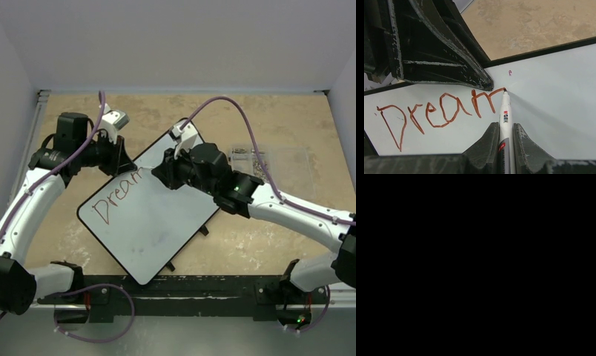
In this picture, how far from the camera is the white marker @ <504, 119>?
Answer: Around 136 millimeters
Judge whether the spot at pixel <511, 70> lies more than 80 millimeters away from the camera.
Answer: Yes
Which one is deeper in the image, the spot at pixel <499, 84> or the spot at pixel <560, 3>?
Answer: The spot at pixel <560, 3>
Tell me the distance between the camera and the spot at pixel <479, 48>.
Answer: Around 185 millimeters
I need to know which is nearer the camera, the spot at pixel <490, 156> or the spot at pixel <582, 94>.
Answer: The spot at pixel <490, 156>
Length of the straight line joining the spot at pixel <582, 94> and the white marker @ <504, 119>?
Answer: Around 80 millimeters
